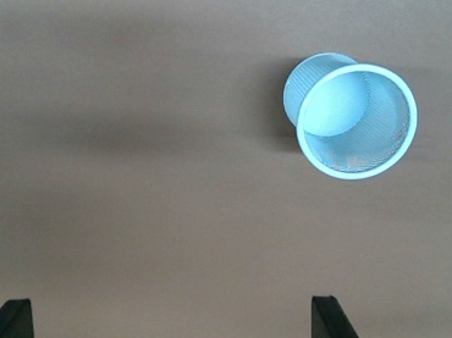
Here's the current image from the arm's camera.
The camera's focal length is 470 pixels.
If the pale blue cup were pushed a little toward the left edge of the frame, would it get farther from the centre? -> no
Would swinging the camera right bring the pale blue cup closer to the middle of the image? -> yes
